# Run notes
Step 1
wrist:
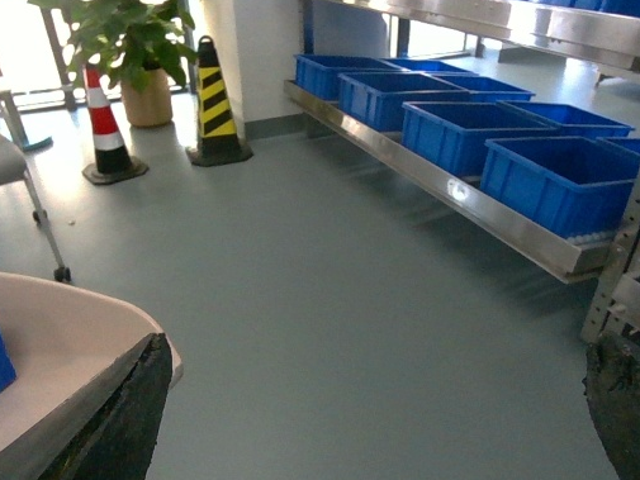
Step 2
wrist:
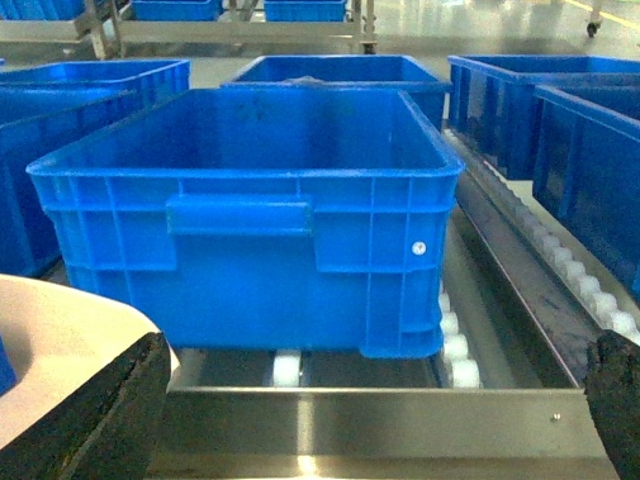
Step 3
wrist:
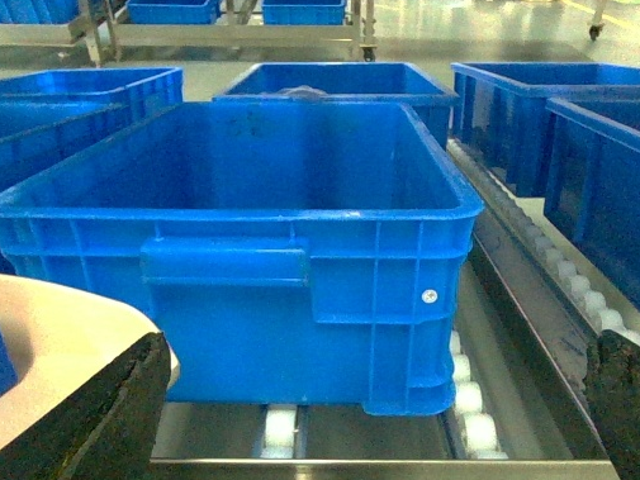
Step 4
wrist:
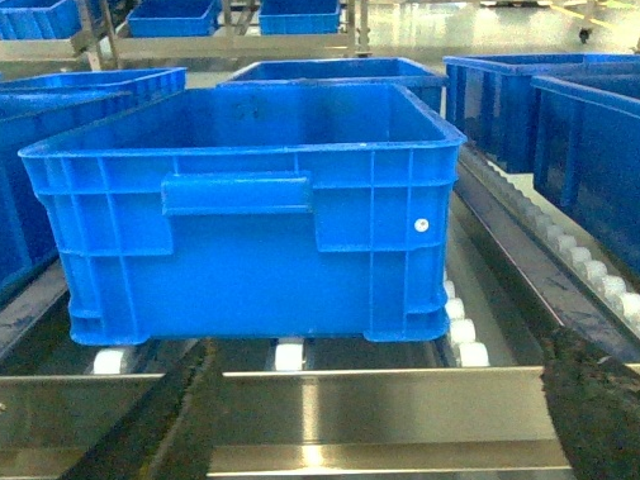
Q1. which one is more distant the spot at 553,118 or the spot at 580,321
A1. the spot at 553,118

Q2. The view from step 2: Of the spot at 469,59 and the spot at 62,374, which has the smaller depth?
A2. the spot at 62,374

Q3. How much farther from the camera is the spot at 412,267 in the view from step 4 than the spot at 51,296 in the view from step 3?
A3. 11.0 cm

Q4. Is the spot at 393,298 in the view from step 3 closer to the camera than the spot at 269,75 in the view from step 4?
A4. yep

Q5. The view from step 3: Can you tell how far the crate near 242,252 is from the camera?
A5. around 30.7 cm

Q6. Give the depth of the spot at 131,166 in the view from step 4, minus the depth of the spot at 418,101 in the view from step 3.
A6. -36.6 cm

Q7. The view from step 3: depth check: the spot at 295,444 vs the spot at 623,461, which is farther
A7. the spot at 295,444

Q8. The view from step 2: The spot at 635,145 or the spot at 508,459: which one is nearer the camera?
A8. the spot at 508,459

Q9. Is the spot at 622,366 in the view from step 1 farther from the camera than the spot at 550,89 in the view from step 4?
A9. nope

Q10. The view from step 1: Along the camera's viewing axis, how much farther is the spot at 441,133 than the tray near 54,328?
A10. around 146.3 cm

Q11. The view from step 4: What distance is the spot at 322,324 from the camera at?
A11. around 41.0 cm

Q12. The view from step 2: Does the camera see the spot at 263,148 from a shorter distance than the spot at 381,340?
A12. nope

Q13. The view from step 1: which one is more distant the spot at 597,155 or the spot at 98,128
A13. the spot at 98,128

